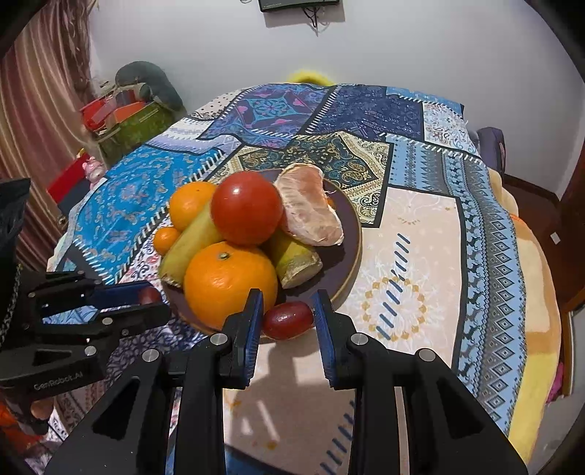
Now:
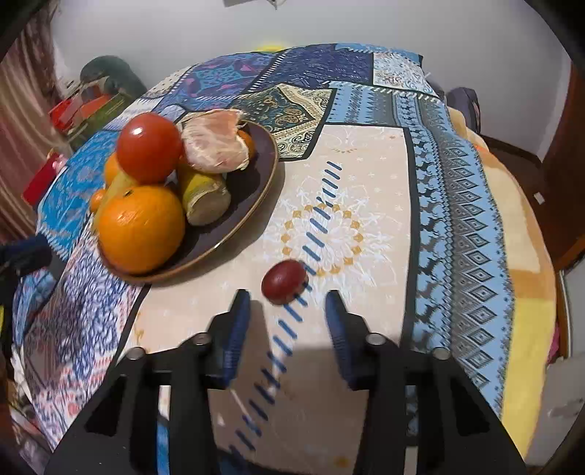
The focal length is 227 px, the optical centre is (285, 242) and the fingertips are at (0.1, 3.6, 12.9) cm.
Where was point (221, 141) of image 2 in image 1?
[318, 212]
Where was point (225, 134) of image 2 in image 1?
[318, 202]
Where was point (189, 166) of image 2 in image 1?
[288, 234]
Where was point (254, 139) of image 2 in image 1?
[336, 205]
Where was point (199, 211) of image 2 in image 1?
[295, 278]
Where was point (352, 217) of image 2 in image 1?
[419, 290]
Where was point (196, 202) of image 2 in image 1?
[297, 273]
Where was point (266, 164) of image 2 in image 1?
[350, 233]
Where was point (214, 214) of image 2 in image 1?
[303, 279]
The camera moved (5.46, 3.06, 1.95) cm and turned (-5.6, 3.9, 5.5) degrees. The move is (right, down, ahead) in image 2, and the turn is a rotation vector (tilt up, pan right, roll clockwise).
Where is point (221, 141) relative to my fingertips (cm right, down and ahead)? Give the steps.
Same point in image 1: (318, 212)
Lens distortion: too large to triangulate
Depth by eye ≈ 14.1 cm
Right of the camera ≈ -4.4 cm
Down from the camera ≈ -7.0 cm
Offset = (right, down, depth) − fingertips = (-4.4, -7.0, 14.1) − (0.1, 3.6, 12.9) = (-4.5, -10.6, 1.2) cm
Between the fingers? no
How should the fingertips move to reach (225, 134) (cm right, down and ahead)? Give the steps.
Same point in image 1: (318, 202)
Lens distortion: too large to triangulate
Depth by eye ≈ 14.9 cm
Right of the camera ≈ -4.4 cm
Down from the camera ≈ -7.9 cm
Offset = (right, down, depth) − fingertips = (-4.4, -7.9, 14.9) − (0.1, 3.6, 12.9) = (-4.5, -11.5, 2.0) cm
Between the fingers? no
